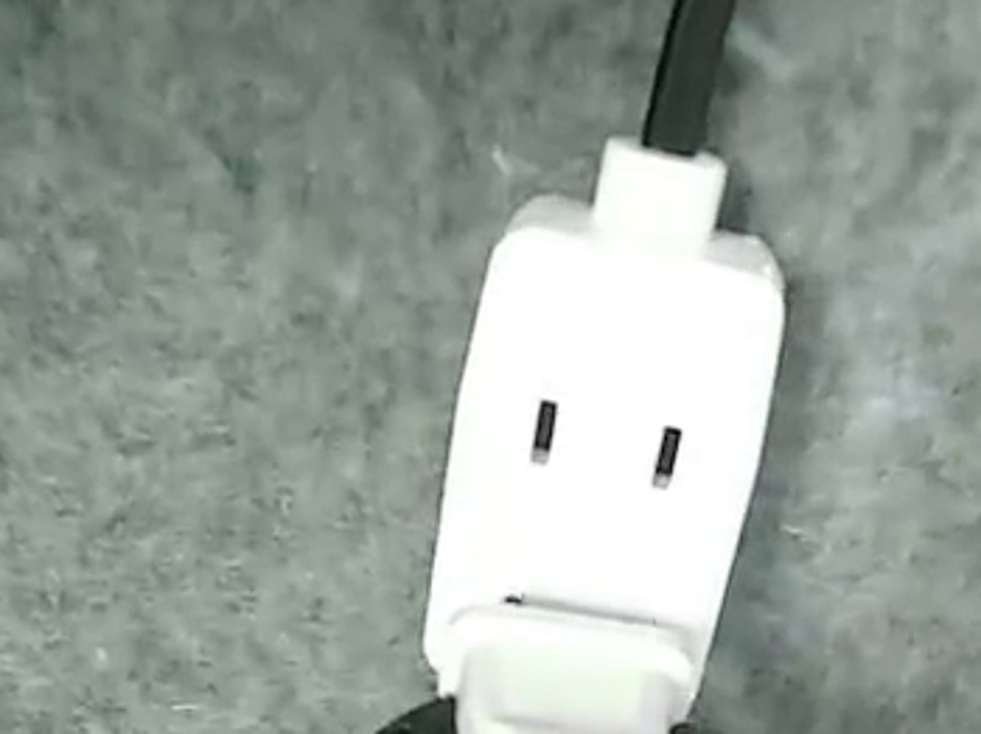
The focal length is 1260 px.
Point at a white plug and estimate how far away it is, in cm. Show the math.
Location: (620, 374)
Edge pixels: (442, 525), (728, 582)
Size in pixels = sqrt((728 - 442)**2 + (582 - 525)**2) = 292 px
True size ~ 2.9 cm
Distance = focal length * true size / size in pixels = 1260 * 2.9 / 292 = 12.5 cm
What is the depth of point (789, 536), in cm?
14.7
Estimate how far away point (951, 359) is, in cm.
13.6
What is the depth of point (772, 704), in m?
0.158
